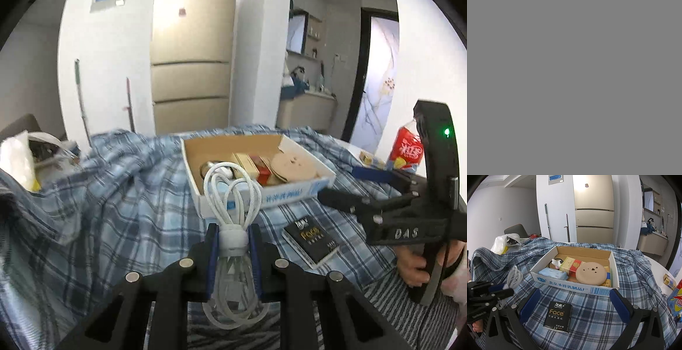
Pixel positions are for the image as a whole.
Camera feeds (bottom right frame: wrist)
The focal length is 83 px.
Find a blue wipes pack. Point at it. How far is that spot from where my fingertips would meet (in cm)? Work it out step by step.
Where the fingertips would meet: at (575, 287), depth ≈ 12.9 cm
Blue wipes pack: at (554, 274), depth ≈ 21.6 cm
Ahead = object depth - fingertip depth = 21.6 - 12.9 = 8.7 cm
Right of the fingertips ≈ -5.4 cm
Down from the fingertips ≈ -1.0 cm
Distance = √(ahead² + right² + down²) = √(8.7² + (-5.4)² + (-1.0)²) = 10.3 cm
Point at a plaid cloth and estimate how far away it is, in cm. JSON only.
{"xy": [594, 309], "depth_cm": 16.2}
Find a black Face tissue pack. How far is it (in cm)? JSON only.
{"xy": [557, 316], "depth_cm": 13.3}
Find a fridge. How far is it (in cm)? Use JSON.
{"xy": [594, 215], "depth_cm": 91.1}
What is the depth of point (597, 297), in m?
0.190
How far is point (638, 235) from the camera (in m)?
0.943
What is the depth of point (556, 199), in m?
1.216
